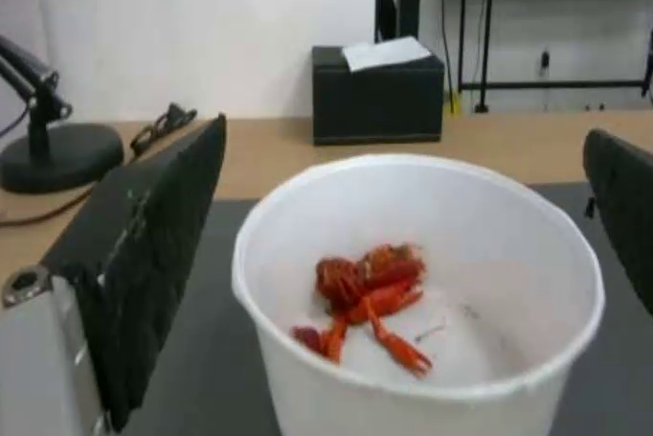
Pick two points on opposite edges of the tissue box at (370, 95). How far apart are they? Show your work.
True size ≈ 19.9 cm
Edges: (313, 95), (443, 95)
Size in the image = 443 − 313 = 130 px
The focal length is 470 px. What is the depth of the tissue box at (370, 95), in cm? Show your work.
Depth = focal length × true size ÷ size in the image = 470 × 19.9 ÷ 130 = 71.9 cm
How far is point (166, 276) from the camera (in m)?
0.098
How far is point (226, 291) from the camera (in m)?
0.439
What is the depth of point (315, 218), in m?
0.394
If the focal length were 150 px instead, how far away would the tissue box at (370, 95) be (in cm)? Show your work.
Depth = focal length × true size ÷ size in the image = 150 × 19.9 ÷ 130 = 23.0 cm
